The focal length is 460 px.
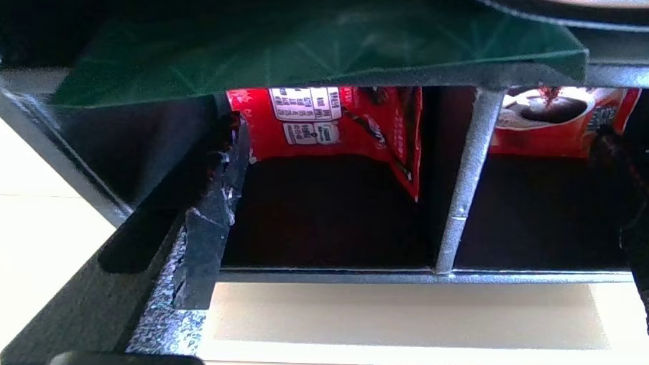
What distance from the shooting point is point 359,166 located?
16.2cm

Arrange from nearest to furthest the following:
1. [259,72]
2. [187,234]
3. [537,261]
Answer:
[259,72]
[187,234]
[537,261]

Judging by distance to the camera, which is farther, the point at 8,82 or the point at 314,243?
the point at 314,243

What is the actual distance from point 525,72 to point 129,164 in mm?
90

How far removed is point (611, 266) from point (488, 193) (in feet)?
0.139

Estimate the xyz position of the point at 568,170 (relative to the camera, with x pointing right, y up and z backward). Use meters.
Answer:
(0.086, 0.004, -0.154)

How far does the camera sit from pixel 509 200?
146 mm

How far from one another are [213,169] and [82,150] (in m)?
0.026

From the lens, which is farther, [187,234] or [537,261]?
[537,261]

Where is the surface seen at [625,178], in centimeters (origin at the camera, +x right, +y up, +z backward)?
(6.9, 0.1, -9.9)

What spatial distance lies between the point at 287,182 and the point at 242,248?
28 mm

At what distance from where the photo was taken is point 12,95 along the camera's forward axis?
0.271ft

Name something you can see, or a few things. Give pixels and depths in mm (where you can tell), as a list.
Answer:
- red packets (339, 121): 157 mm
- green packet (305, 42)

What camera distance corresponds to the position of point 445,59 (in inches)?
2.57

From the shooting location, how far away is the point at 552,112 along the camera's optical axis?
0.144m

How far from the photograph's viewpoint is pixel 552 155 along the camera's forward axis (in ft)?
0.519

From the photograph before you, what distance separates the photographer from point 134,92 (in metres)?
0.072

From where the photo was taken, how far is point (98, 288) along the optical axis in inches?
3.03
